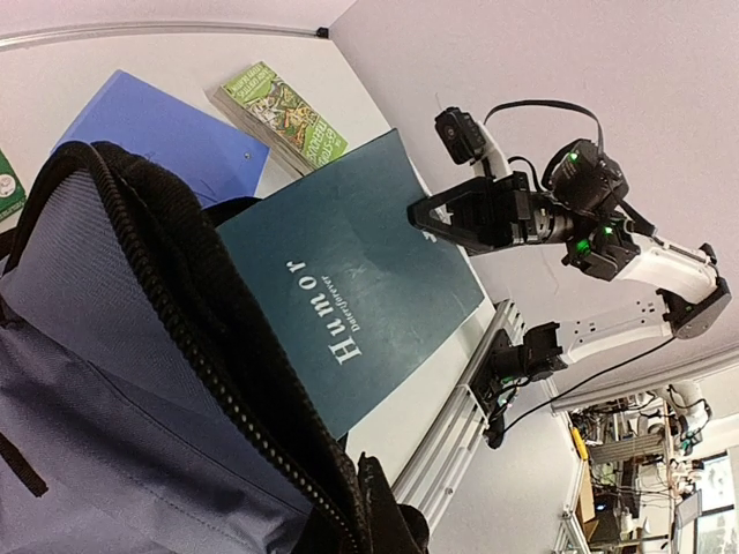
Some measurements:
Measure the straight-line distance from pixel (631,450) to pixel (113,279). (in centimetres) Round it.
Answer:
347 cm
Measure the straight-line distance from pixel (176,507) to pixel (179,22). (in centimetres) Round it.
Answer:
64 cm
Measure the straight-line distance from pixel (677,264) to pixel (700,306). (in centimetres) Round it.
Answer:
10 cm
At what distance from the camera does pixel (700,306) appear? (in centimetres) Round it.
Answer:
40 cm
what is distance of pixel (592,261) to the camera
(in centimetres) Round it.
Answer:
37 cm
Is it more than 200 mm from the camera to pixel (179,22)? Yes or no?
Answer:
Yes
